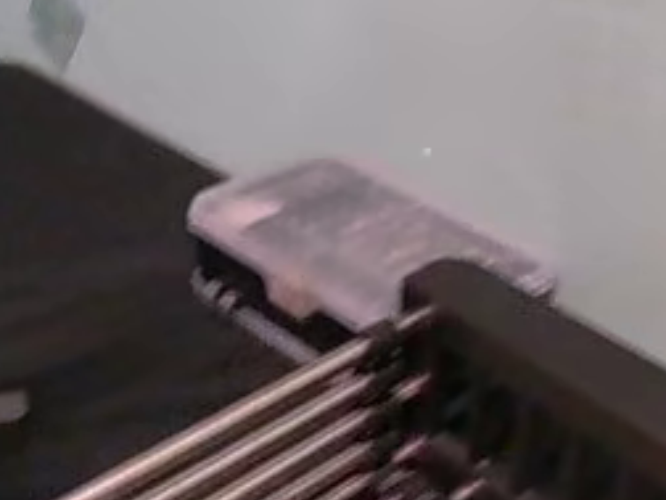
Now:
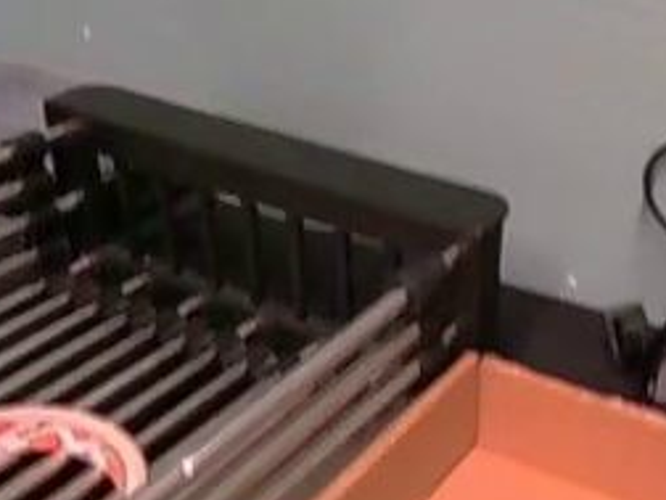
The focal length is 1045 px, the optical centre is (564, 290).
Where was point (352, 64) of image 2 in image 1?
out of view
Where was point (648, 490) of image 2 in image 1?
out of view
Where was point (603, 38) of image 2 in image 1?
out of view
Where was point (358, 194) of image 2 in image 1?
out of view
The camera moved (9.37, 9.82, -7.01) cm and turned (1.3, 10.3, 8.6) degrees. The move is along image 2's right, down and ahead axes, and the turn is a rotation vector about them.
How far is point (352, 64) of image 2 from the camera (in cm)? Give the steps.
In image 1: out of view, so can't triangulate
Depth ≈ 48.9 cm
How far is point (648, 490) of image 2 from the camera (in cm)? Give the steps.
In image 1: out of view, so can't triangulate
Depth ≈ 36.4 cm
